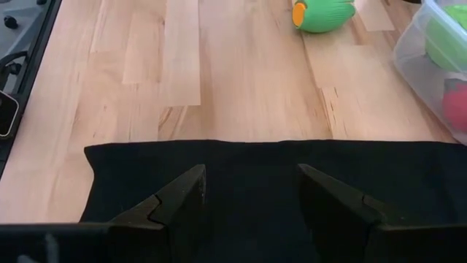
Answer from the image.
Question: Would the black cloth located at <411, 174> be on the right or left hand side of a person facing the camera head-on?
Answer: left

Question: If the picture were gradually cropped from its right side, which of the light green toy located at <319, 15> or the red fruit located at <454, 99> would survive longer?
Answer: the light green toy

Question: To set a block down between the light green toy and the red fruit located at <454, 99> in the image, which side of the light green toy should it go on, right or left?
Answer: right

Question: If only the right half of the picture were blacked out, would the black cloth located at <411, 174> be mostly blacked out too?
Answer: yes

